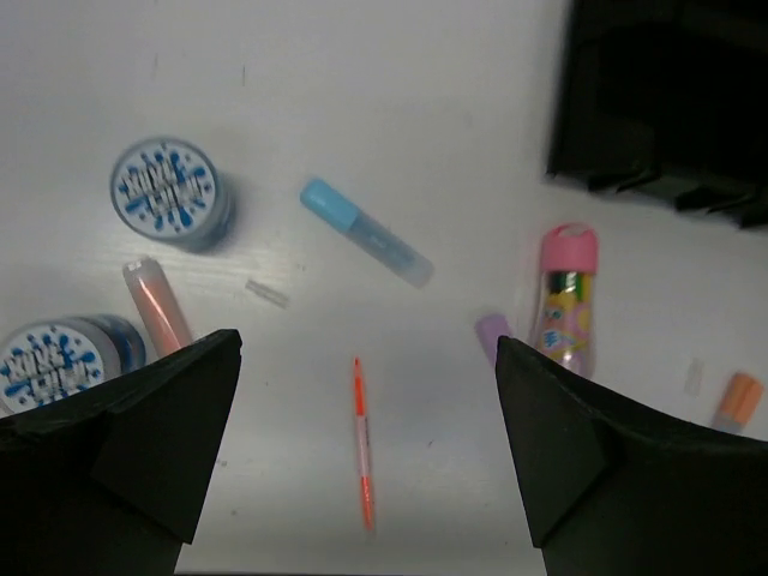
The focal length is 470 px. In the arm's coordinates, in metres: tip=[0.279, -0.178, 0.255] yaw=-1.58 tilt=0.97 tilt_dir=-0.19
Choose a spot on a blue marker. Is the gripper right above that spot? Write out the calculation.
Blue marker: pixel (321, 198)
Spot straight below the gripper: (306, 332)
Offset right in the picture ≈ 0.007 m
Offset up in the picture ≈ 0.100 m
Picture right, in the arm's axes = (cos(yaw), sin(yaw)) = (cos(-1.58), sin(-1.58)) = (-0.009, -1.000)
Picture up, in the arm's axes = (-sin(yaw), cos(yaw)) = (1.000, -0.009)
Move = offset right × picture right + offset up × picture up = 0.007 × (-0.009, -1.000) + 0.100 × (1.000, -0.009) = (0.100, -0.008) m
Target = tip + move = (0.279, -0.178) + (0.100, -0.008) = (0.379, -0.186) m
Distance to move = √(0.100² + (-0.008)²) = 0.100 m
Lined up (within 0.02 m)? 0.100 ≥ 0.02, so no
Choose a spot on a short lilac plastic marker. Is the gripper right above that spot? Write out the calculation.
Short lilac plastic marker: pixel (492, 327)
Spot straight below the gripper: (306, 332)
Offset right in the picture ≈ 0.145 m
Offset up in the picture ≈ 0.004 m
Picture right, in the arm's axes = (cos(yaw), sin(yaw)) = (cos(-1.58), sin(-1.58)) = (-0.009, -1.000)
Picture up, in the arm's axes = (-sin(yaw), cos(yaw)) = (1.000, -0.009)
Move = offset right × picture right + offset up × picture up = 0.145 × (-0.009, -1.000) + 0.004 × (1.000, -0.009) = (0.003, -0.145) m
Target = tip + move = (0.279, -0.178) + (0.003, -0.145) = (0.282, -0.323) m
Distance to move = √(0.003² + (-0.145)²) = 0.145 m
Lined up (within 0.02 m)? 0.145 ≥ 0.02, so no
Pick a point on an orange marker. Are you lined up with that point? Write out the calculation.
Orange marker: pixel (361, 411)
Spot straight below the gripper: (306, 332)
Offset right in the picture ≈ 0.044 m
Offset up in the picture ≈ -0.062 m
Picture right, in the arm's axes = (cos(yaw), sin(yaw)) = (cos(-1.58), sin(-1.58)) = (-0.009, -1.000)
Picture up, in the arm's axes = (-sin(yaw), cos(yaw)) = (1.000, -0.009)
Move = offset right × picture right + offset up × picture up = 0.044 × (-0.009, -1.000) + (-0.062) × (1.000, -0.009) = (-0.062, -0.043) m
Target = tip + move = (0.279, -0.178) + (-0.062, -0.043) = (0.217, -0.221) m
Distance to move = √((-0.062)² + (-0.043)²) = 0.075 m
Lined up (within 0.02 m)? 0.075 ≥ 0.02, so no
